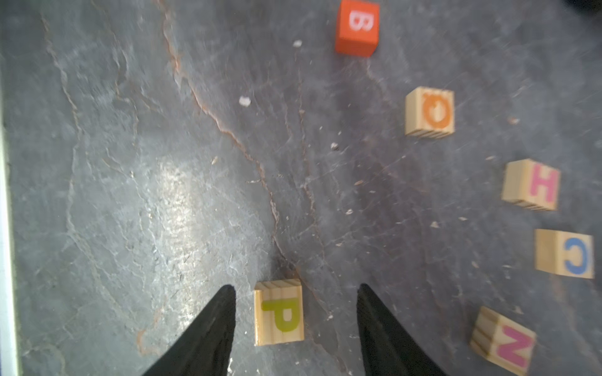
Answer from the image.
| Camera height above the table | 15 centimeters |
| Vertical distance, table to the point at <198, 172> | 0 centimeters |
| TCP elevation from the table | 5 centimeters |
